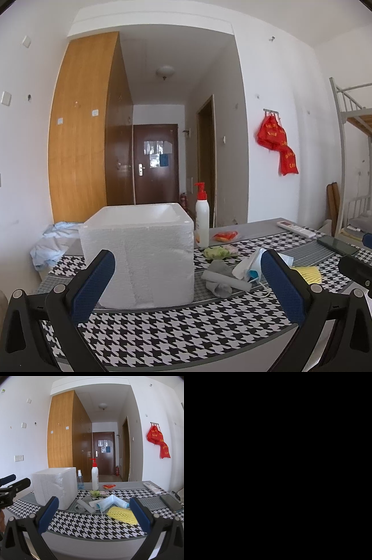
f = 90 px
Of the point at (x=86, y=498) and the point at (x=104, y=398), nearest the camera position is the point at (x=86, y=498).
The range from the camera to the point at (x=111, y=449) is 3.86 m.
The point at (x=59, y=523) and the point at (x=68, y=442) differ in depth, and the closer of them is the point at (x=59, y=523).
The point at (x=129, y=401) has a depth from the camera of 1.47 m.
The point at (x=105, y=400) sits 1.92 m from the camera.
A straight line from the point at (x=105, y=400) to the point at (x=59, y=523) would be 2.76 m long.
